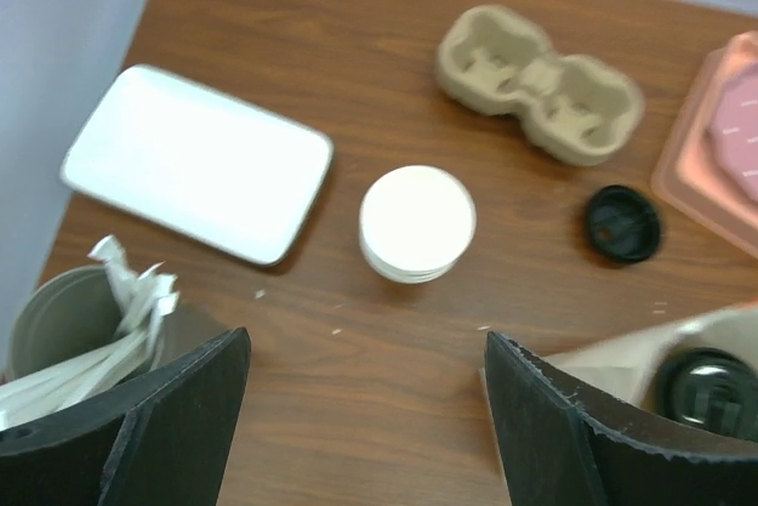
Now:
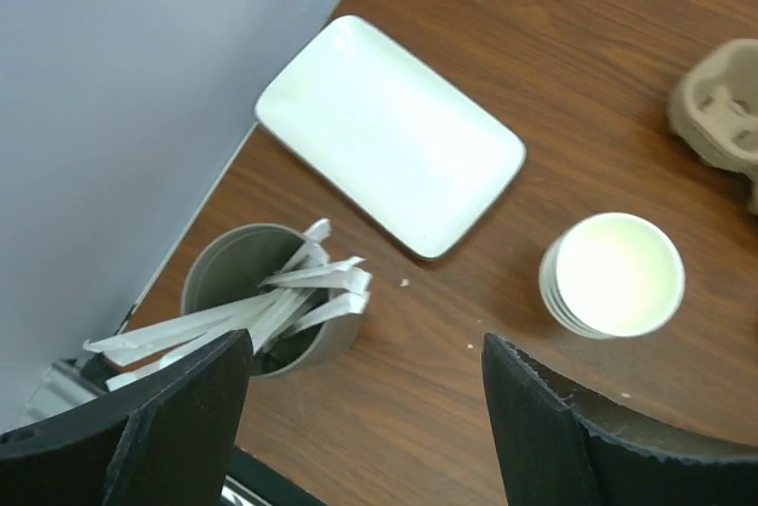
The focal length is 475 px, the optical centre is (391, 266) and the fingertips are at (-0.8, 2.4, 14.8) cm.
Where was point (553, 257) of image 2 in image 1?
[363, 224]
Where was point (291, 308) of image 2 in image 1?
[132, 347]
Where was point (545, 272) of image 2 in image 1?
[364, 240]
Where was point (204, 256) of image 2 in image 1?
[20, 322]
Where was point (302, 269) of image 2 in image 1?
[131, 302]
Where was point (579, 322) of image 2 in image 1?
[403, 271]
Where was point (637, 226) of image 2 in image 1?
[423, 174]
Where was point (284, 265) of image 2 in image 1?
[122, 306]
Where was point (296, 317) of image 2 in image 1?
[142, 354]
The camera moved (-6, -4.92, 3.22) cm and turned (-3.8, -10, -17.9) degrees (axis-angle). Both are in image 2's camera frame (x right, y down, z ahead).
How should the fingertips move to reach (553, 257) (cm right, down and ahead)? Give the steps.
In image 1: (363, 224)
Lens distortion: small
Corrected for the turn = (363, 224) rotated by (3.8, 10, 17.9) degrees = (464, 198)
Parallax in x = 464 − 553 = -89 px
Pixels from centre = 464 − 391 = 73 px
Depth = (focal length × move right − pixels from centre × move ahead) ÷ parallax = (475 × (-6) − 73 × 3.22) ÷ (-89) = (-2850 − 235.06) ÷ (-89) = -3085.06 ÷ (-89) = 34.7 cm
Right of the camera = (x − centre x) × depth ÷ focal length = (553 − 391) × 34.7 ÷ 475 = 11.8 cm
Down from the camera = (y − centre y) × depth ÷ focal length = (257 − 266) × 34.7 ÷ 475 = -0.7 cm
Offset = (right, down, depth) − fingertips = (11.8, -0.7, 34.7) − (-0.8, 2.4, 14.8) = (12.6, -3.1, 19.9) cm
Would the fingertips close on that exact spot? no
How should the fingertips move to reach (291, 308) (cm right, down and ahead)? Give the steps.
In image 1: (132, 347)
Lens distortion: small
Corrected for the turn = (132, 347) rotated by (3.8, 10, 17.9) degrees = (224, 246)
Parallax in x = 224 − 291 = -67 px
Pixels from centre = 224 − 391 = -167 px
Depth = (focal length × move right − pixels from centre × move ahead) ÷ parallax = (475 × (-6) − (-167) × 3.22) ÷ (-67) = (-2850 − (-537.74)) ÷ (-67) = -2312.26 ÷ (-67) = 34.5 cm
Right of the camera = (x − centre x) × depth ÷ focal length = (291 − 391) × 34.5 ÷ 475 = -7.3 cm
Down from the camera = (y − centre y) × depth ÷ focal length = (308 − 266) × 34.5 ÷ 475 = 3.1 cm
Offset = (right, down, depth) − fingertips = (-7.3, 3.1, 34.5) − (-0.8, 2.4, 14.8) = (-6.5, 0.7, 19.7) cm
Would the fingertips close on that exact spot? no
